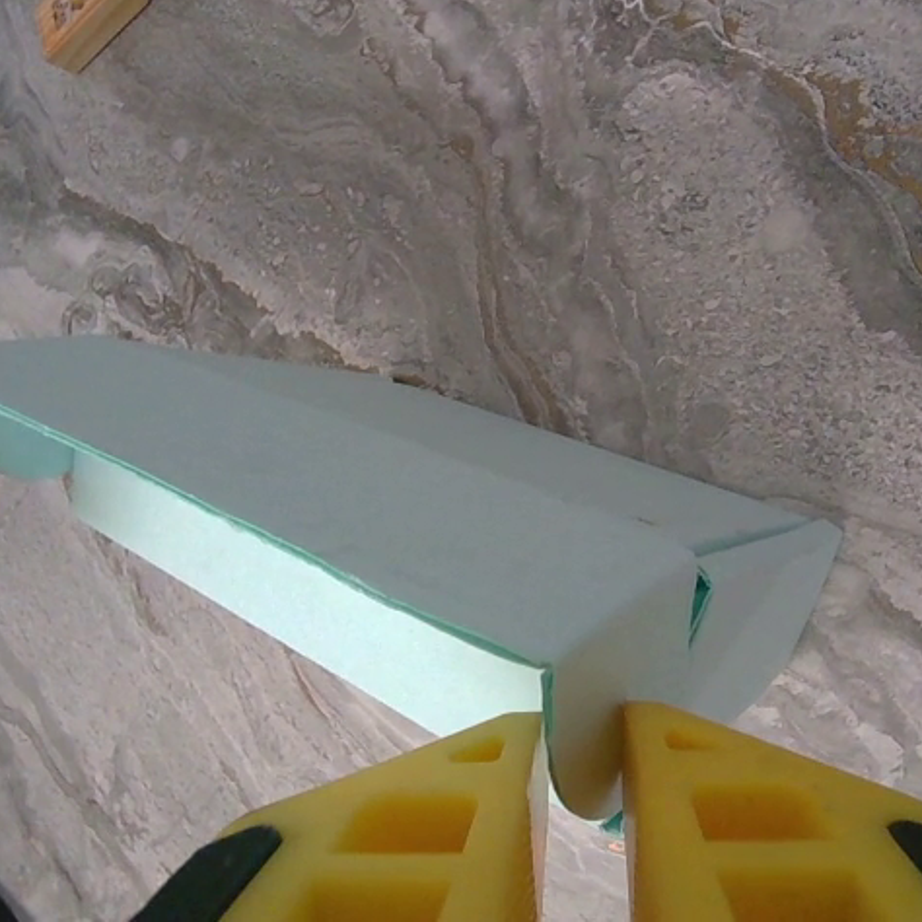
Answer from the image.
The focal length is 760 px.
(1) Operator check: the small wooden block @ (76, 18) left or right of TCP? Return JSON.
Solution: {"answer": "left"}
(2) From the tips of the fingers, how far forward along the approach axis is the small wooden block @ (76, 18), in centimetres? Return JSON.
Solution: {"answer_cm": 31.6}
